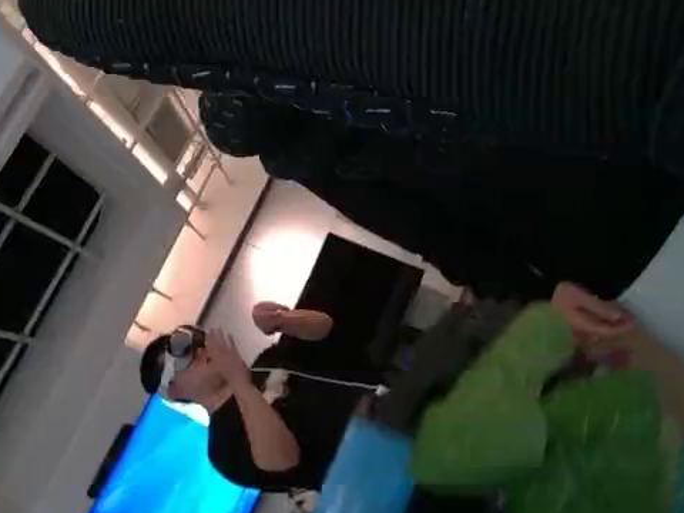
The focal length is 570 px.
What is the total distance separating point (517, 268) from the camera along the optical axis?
2.581ft

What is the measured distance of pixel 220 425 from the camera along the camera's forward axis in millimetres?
1301

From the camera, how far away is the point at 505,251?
2.555 feet

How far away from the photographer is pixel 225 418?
129.8 cm

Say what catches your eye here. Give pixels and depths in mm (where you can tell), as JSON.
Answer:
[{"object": "seated person", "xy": [227, 413], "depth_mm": 1298}, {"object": "glove", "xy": [442, 20]}]

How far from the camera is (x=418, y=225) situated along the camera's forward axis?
2.508 ft
